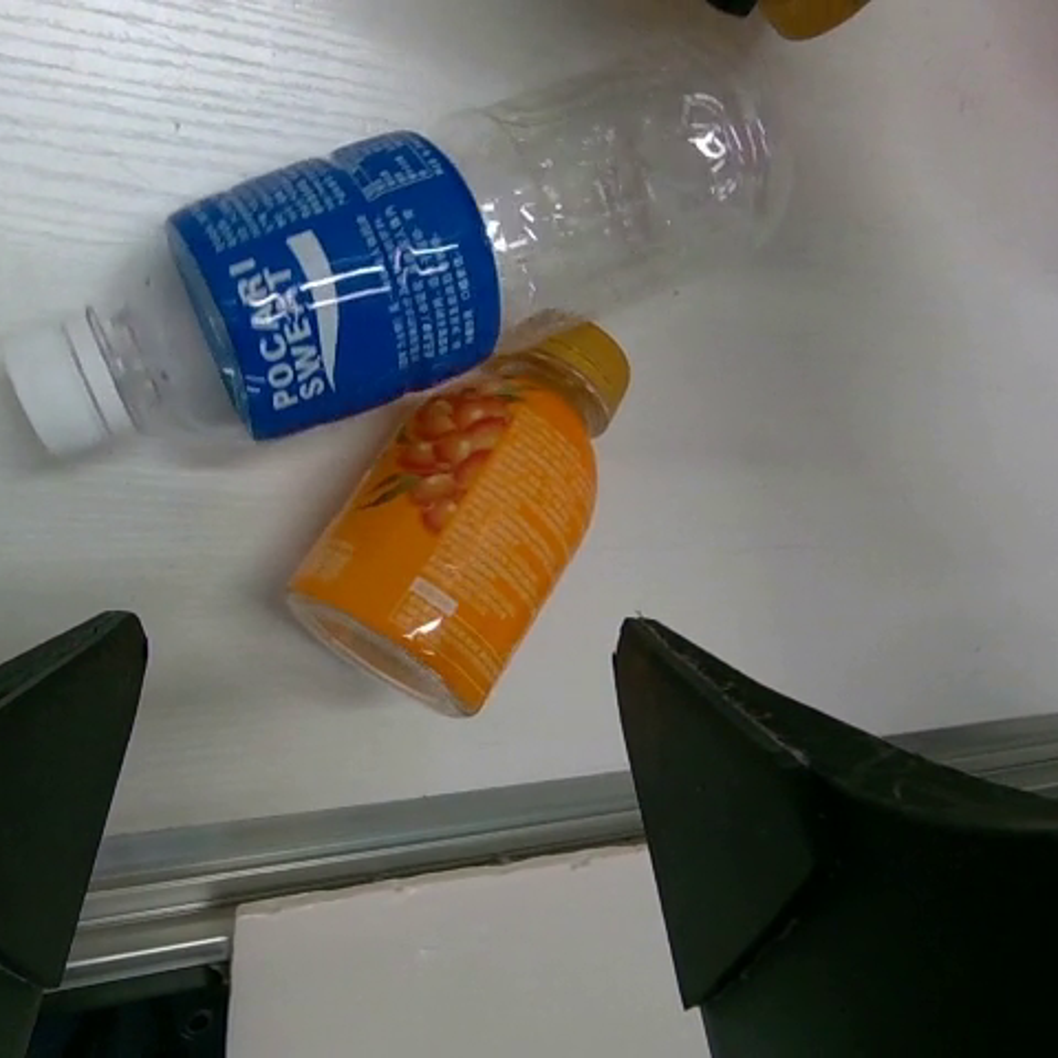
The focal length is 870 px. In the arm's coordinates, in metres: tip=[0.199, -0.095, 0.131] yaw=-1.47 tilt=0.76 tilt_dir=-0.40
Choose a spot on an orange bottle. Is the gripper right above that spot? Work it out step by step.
Orange bottle: at (426, 583)
Going straight down, the gripper lands at: (220, 506)
Error right in the image: about 0.035 m
Error up in the image: about -0.009 m
Image right, in the arm's axes = (cos(yaw), sin(yaw)) = (cos(-1.47), sin(-1.47)) = (0.101, -0.995)
Image up, in the arm's axes = (-sin(yaw), cos(yaw)) = (0.995, 0.101)
Move = error right * image right + error up * image up = 0.035 * (0.101, -0.995) + (-0.009) * (0.995, 0.101) = (-0.005, -0.036) m
Goal = tip + move = (0.199, -0.095) + (-0.005, -0.036) = (0.194, -0.131) m
Distance to move = sqrt((-0.005)^2 + (-0.036)^2) = 0.036 m
Lined up (within 0.02 m)? 0.036 >= 0.02, so no
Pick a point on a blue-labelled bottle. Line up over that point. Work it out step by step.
Blue-labelled bottle: at (351, 276)
Going straight down, the gripper lands at: (220, 506)
Error right in the image: about 0.018 m
Error up in the image: about 0.062 m
Image right, in the arm's axes = (cos(yaw), sin(yaw)) = (cos(-1.47), sin(-1.47)) = (0.101, -0.995)
Image up, in the arm's axes = (-sin(yaw), cos(yaw)) = (0.995, 0.101)
Move = error right * image right + error up * image up = 0.018 * (0.101, -0.995) + 0.062 * (0.995, 0.101) = (0.064, -0.012) m
Goal = tip + move = (0.199, -0.095) + (0.064, -0.012) = (0.263, -0.107) m
Distance to move = sqrt(0.064^2 + (-0.012)^2) = 0.065 m
Lined up before moving (within 0.02 m)? 0.065 >= 0.02, so no
